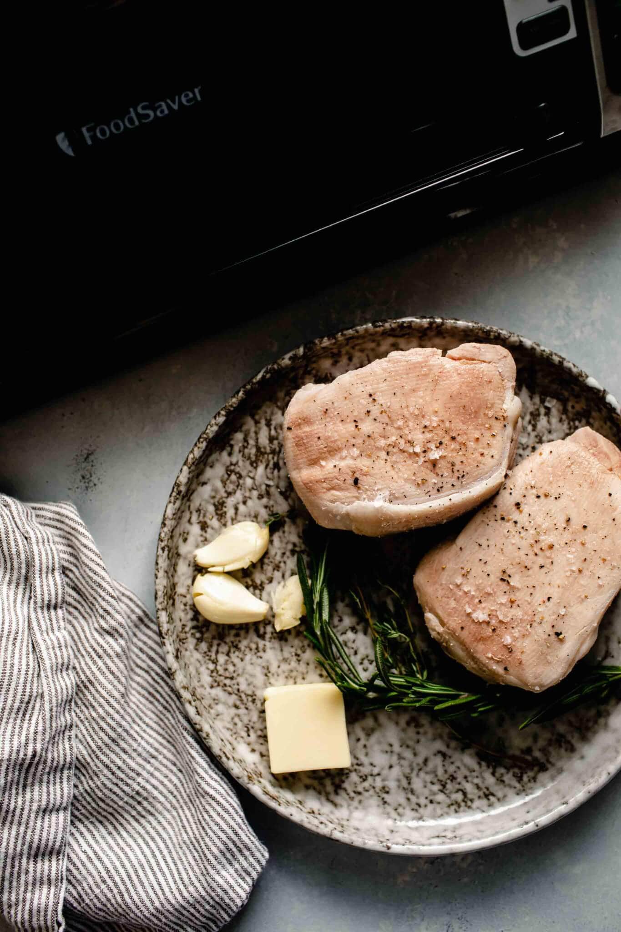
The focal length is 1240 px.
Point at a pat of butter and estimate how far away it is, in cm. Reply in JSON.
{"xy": [306, 728], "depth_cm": 55.5}
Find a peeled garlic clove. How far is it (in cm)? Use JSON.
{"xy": [226, 600], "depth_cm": 55.8}
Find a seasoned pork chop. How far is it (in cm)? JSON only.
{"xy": [405, 438], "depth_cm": 52.8}
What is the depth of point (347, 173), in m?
0.501
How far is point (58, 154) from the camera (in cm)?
46.8
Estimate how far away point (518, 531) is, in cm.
52.8
